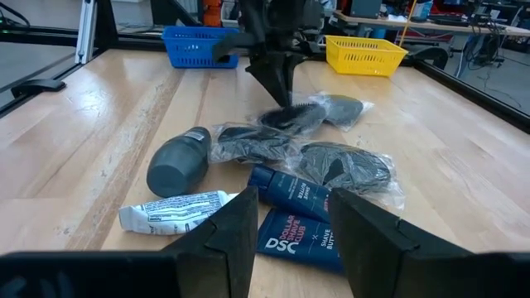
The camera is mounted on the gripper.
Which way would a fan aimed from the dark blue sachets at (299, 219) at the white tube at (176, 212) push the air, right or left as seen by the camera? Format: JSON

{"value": "left"}

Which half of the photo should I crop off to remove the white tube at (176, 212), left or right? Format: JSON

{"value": "left"}

